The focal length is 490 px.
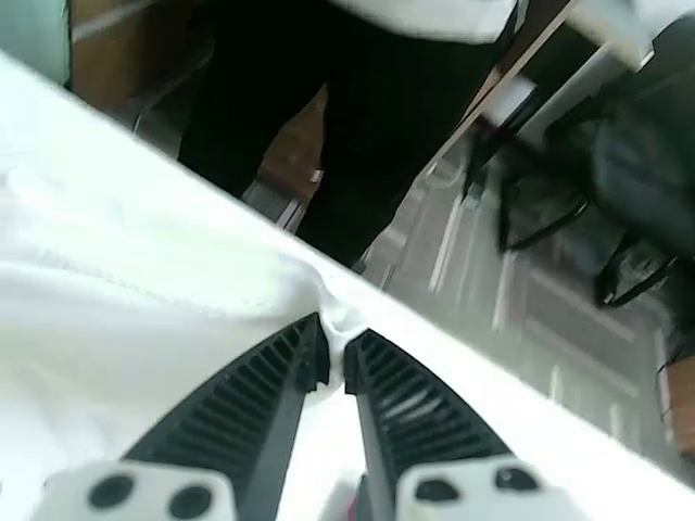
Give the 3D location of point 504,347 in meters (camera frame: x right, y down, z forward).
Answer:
(0.445, 0.266, 1.499)

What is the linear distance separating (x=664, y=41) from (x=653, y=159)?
39.7 centimetres

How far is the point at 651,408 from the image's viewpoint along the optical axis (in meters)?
1.650

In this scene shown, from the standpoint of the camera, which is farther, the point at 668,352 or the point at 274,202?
the point at 668,352

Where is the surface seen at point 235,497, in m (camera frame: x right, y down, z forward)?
(-0.019, 0.036, 0.075)

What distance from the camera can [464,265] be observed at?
1.641m

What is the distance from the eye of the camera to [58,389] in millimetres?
268

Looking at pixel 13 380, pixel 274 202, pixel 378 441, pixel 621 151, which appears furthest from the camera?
pixel 621 151

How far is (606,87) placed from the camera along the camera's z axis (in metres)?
1.801

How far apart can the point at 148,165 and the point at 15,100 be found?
109mm

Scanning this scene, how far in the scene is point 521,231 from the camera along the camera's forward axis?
188.6 centimetres

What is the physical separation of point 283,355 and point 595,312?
1940 millimetres

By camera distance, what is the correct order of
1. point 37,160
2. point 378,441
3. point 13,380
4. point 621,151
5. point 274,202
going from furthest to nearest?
point 621,151, point 274,202, point 37,160, point 13,380, point 378,441

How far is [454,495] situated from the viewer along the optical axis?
2.87 inches

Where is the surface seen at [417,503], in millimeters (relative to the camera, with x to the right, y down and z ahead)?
(8, 35, 71)

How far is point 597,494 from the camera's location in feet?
1.388

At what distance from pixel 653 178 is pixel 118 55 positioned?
170.2 cm

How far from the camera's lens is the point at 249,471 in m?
0.081

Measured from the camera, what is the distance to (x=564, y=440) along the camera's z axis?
44.0 cm

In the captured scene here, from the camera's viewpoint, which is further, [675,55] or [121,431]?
[675,55]

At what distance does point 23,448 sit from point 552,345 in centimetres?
158.1

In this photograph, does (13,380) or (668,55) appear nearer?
(13,380)

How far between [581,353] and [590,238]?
0.656 meters
